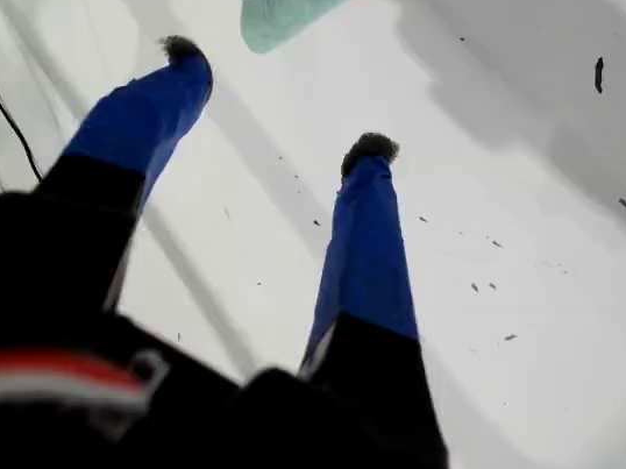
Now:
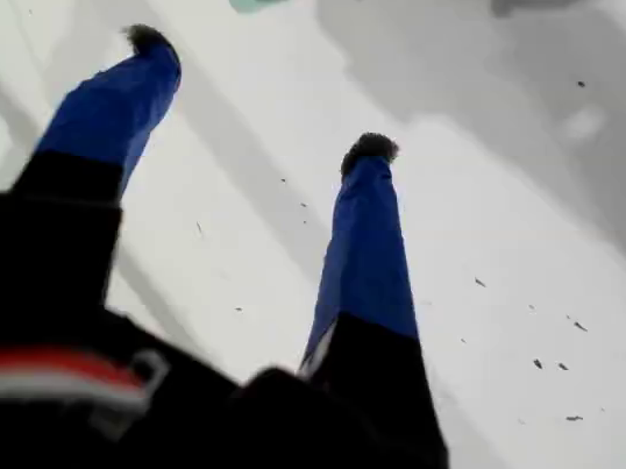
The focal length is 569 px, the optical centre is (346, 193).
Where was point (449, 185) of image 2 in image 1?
[405, 121]
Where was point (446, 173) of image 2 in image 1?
[401, 110]
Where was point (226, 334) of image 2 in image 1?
[248, 310]
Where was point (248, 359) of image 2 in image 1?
[266, 334]
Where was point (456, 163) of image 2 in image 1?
[407, 99]
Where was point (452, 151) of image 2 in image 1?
[403, 89]
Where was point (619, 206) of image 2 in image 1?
[530, 117]
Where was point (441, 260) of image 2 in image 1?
[407, 197]
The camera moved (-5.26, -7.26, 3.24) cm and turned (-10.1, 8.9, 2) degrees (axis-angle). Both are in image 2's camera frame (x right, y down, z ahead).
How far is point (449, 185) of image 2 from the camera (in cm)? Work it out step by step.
Same point in image 1: (405, 121)
Lens distortion: small
With the camera's turn undone = (405, 121) rotated by (10.1, -8.9, -2) degrees = (312, 15)
Parallax in y = 15 - 185 = -170 px
Pixels from centre = 15 - 193 = -178 px
Depth = (focal length * move down - pixels from centre * move ahead) / parallax = (569 * (-7.26) - (-178) * 3.24) / (-170) = (-4130.94 - (-576.72)) / (-170) = -3554.22 / (-170) = 20.9 cm
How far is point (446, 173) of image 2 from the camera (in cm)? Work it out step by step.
Same point in image 1: (401, 110)
Lens distortion: small
With the camera's turn undone = (401, 110) rotated by (10.1, -8.9, -2) degrees = (308, 4)
Parallax in y = 4 - 173 = -169 px
Pixels from centre = 4 - 193 = -189 px
Depth = (focal length * move down - pixels from centre * move ahead) / parallax = (569 * (-7.26) - (-189) * 3.24) / (-169) = (-4130.94 - (-612.36)) / (-169) = -3518.58 / (-169) = 20.8 cm
